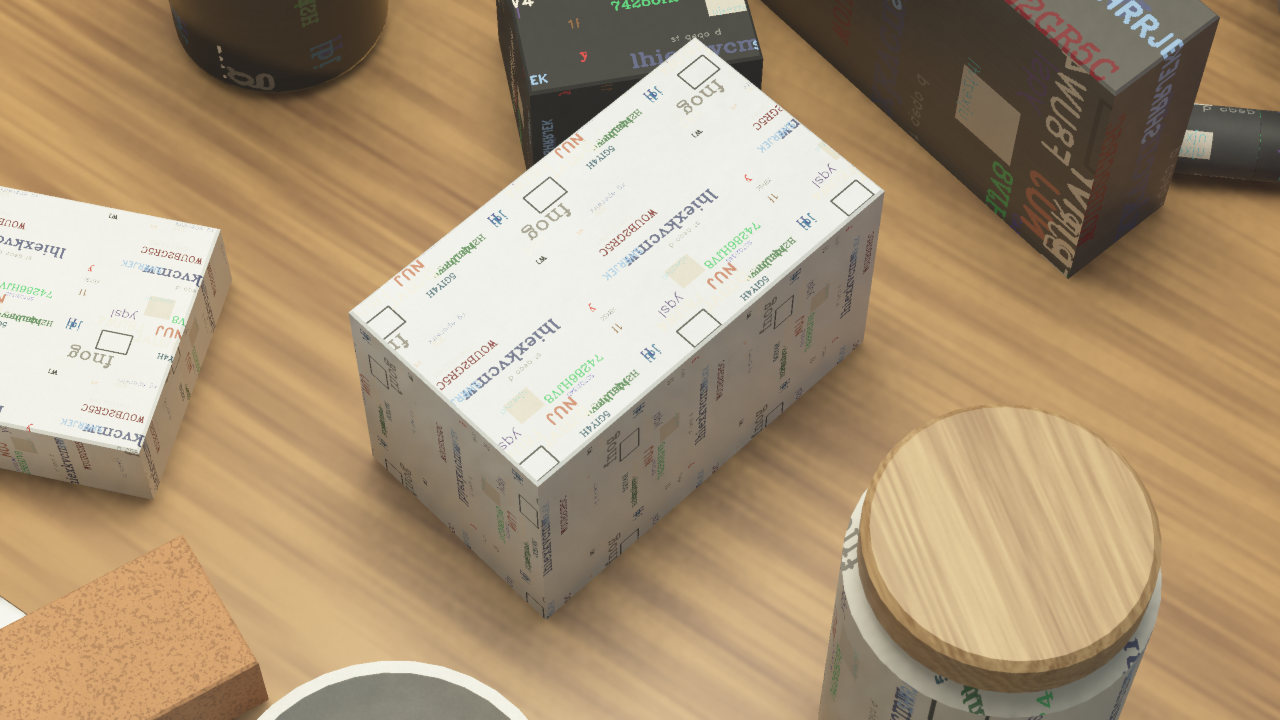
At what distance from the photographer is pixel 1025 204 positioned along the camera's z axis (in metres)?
0.798

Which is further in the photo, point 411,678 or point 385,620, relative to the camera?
point 385,620

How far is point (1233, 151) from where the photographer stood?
807 mm

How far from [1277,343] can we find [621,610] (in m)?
0.207

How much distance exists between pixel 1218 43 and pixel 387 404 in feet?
0.959

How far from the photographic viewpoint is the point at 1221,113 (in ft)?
2.658

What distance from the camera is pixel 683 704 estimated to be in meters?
0.737

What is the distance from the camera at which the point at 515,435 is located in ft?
2.258

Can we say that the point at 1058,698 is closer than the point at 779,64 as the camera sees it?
Yes

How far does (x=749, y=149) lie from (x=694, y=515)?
0.105 m

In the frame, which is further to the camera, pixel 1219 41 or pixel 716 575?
pixel 1219 41

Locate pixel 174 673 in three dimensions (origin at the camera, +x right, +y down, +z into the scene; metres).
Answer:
(-0.120, 0.081, 0.714)

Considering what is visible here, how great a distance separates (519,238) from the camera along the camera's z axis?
71.8 centimetres

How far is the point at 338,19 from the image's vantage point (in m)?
0.814

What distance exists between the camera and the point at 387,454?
0.762m

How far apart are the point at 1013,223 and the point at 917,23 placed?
0.068m

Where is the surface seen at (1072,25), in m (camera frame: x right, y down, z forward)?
(0.115, -0.089, 0.737)
